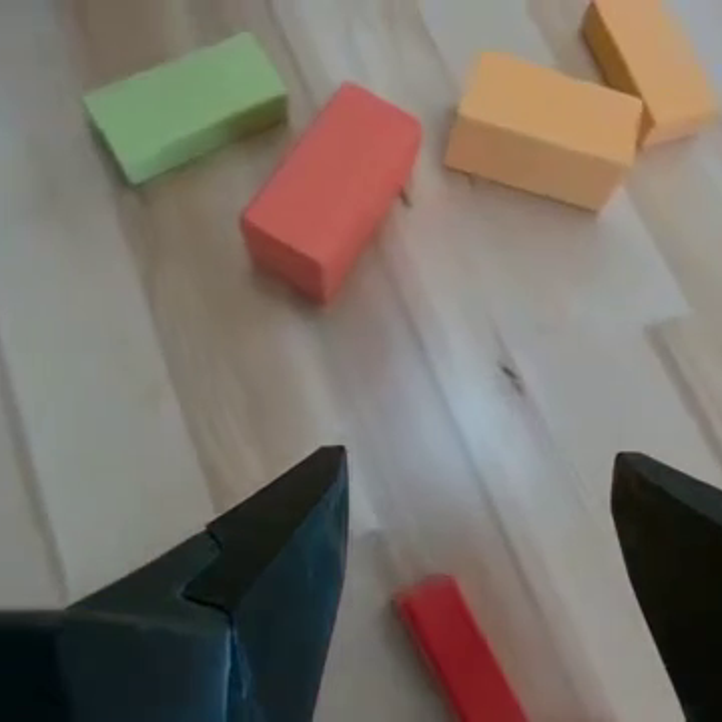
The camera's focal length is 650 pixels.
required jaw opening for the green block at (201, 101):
0.032 m
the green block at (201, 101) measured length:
0.060 m
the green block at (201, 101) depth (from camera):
0.216 m
